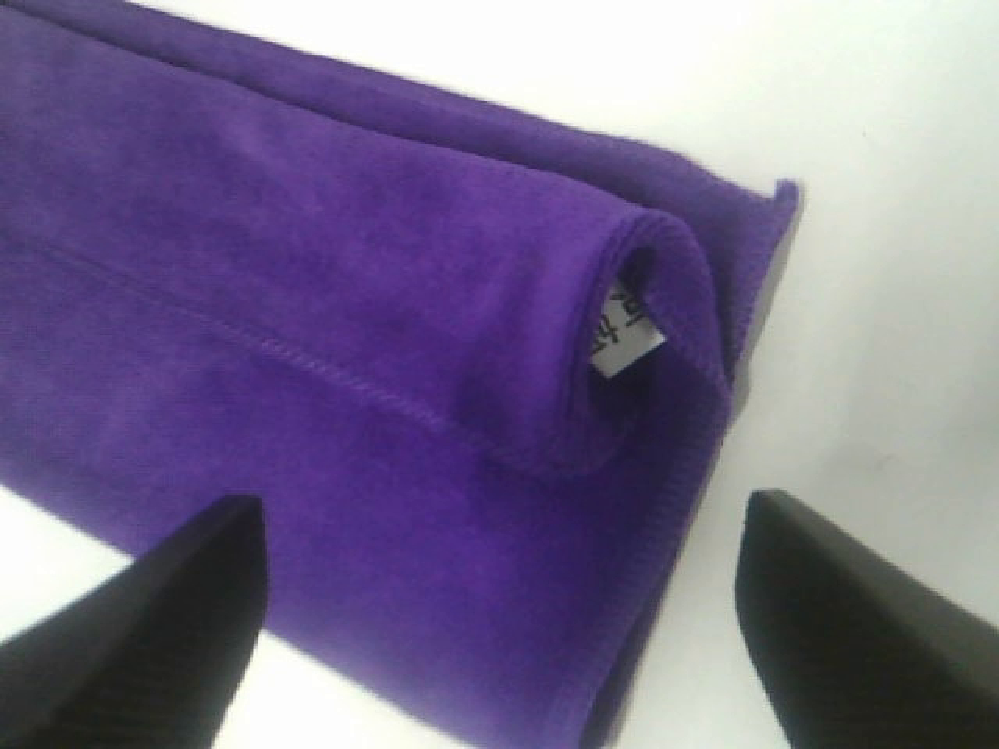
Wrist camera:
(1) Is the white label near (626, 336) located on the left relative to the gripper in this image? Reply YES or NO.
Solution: NO.
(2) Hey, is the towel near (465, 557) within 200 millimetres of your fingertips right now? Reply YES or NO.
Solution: YES.
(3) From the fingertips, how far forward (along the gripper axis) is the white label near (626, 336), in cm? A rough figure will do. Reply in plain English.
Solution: For the fingertips to be even with the white label near (626, 336), the arm must advance 4 centimetres.
